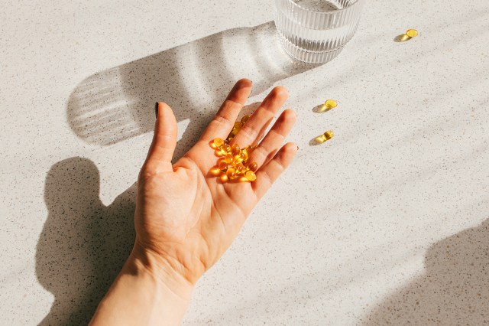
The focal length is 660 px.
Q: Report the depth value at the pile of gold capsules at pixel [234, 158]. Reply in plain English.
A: Estimated at 20.5 inches.
